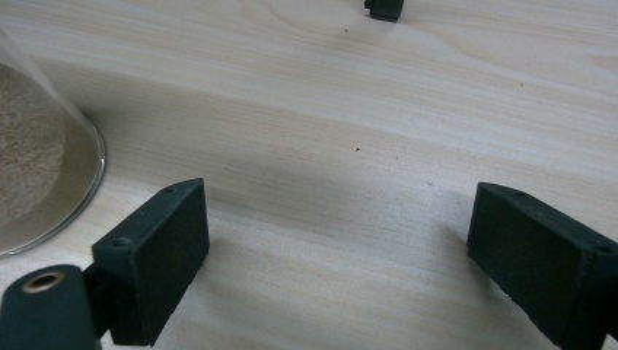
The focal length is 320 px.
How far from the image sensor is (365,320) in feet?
0.299

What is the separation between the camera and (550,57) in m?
0.143

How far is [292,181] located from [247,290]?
0.039 metres

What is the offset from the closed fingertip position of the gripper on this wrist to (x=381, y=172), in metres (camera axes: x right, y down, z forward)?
(0.017, -0.007, 0.002)

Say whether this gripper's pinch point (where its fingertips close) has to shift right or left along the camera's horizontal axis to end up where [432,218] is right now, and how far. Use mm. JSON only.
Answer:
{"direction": "right", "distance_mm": 33}

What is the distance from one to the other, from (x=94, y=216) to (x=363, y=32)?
0.446 ft

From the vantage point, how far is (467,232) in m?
0.104

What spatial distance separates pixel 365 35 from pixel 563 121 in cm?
9.1

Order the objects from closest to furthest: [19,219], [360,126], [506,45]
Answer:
[19,219], [360,126], [506,45]

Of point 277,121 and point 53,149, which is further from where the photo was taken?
point 277,121

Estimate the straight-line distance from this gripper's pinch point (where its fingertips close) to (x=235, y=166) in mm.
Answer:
37

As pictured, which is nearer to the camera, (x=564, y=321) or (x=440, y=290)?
(x=564, y=321)

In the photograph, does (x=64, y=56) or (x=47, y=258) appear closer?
(x=47, y=258)

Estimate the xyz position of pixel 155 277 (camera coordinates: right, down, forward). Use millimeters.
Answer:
(-30, 20, 61)

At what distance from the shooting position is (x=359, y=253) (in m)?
0.101

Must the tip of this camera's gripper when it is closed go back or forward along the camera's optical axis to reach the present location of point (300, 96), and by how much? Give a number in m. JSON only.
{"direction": "forward", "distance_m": 0.019}

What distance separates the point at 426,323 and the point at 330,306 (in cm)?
2.8

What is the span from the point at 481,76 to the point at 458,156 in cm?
4.5

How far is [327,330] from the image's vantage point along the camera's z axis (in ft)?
0.295

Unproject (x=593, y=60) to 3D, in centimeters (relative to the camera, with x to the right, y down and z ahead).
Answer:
(12.9, -5.1, 14.2)

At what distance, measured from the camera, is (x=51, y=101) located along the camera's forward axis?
0.091m

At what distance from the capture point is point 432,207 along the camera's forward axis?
10.8cm

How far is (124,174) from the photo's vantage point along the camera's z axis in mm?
114

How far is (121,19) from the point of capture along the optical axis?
0.156 metres

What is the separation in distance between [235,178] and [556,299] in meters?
0.094

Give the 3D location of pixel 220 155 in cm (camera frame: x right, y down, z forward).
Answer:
(-3.3, -0.7, 11.8)

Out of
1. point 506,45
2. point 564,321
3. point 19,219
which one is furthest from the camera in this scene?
point 506,45
